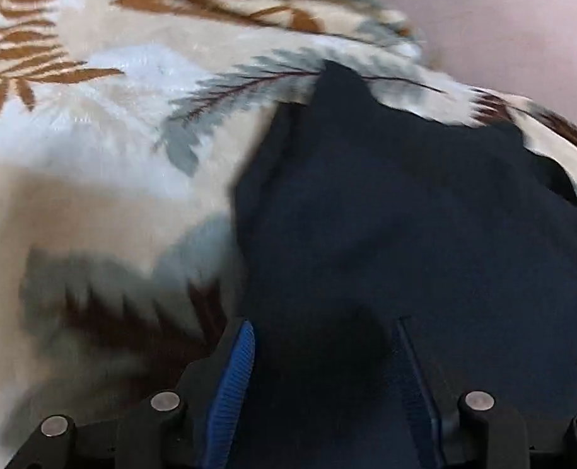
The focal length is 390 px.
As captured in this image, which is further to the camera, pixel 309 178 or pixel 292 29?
pixel 292 29

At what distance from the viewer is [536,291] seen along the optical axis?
175mm

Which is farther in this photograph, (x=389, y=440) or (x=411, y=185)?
(x=411, y=185)

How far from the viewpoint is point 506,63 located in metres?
0.347

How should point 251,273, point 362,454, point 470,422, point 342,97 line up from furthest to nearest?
point 342,97, point 251,273, point 362,454, point 470,422

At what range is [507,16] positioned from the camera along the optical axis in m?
0.314

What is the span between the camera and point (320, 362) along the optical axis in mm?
139

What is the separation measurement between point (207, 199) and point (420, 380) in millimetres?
130

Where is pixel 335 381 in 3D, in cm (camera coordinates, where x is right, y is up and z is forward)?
(1.7, -5.4, 13.5)

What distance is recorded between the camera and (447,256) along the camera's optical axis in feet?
0.553

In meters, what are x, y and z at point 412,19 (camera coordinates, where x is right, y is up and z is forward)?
(0.121, 0.220, 0.338)

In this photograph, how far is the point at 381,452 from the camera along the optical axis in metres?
0.124

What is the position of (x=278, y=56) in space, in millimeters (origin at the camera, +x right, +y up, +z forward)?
(-8, 116, 235)

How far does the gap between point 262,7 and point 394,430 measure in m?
0.273

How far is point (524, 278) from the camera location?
0.578ft

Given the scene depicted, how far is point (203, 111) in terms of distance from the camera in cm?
20.0

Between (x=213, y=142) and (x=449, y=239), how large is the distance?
12.7 centimetres

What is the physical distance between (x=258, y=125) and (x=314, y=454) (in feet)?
0.532

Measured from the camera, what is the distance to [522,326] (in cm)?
16.6

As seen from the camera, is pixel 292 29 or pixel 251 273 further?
pixel 292 29

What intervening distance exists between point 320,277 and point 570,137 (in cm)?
36.9

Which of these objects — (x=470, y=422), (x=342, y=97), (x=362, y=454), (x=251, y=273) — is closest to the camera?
(x=470, y=422)

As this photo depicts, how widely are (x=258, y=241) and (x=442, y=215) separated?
88mm
